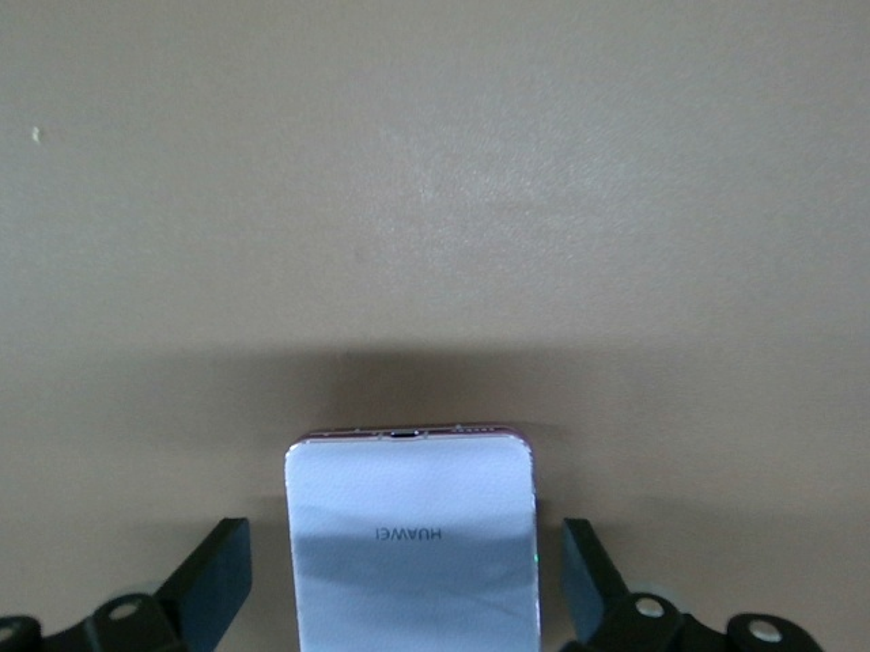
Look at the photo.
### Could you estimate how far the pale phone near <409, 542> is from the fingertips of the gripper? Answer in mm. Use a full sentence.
The distance from the fingertips to the pale phone near <409, 542> is 9 mm.

